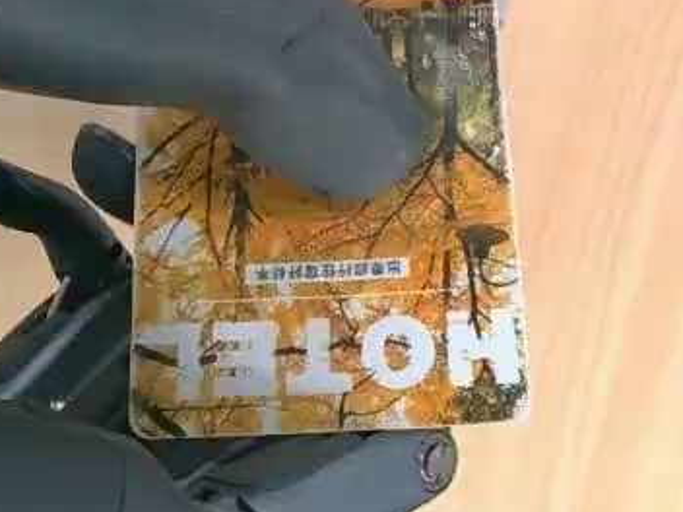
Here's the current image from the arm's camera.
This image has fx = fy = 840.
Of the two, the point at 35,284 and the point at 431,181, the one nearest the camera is the point at 431,181.
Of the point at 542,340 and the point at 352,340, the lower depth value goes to the point at 352,340.
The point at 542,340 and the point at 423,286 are 15.6 cm apart.
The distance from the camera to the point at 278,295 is 11.9 cm.
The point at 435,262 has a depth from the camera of 11.9 cm.
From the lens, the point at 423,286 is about 11.9 cm away.
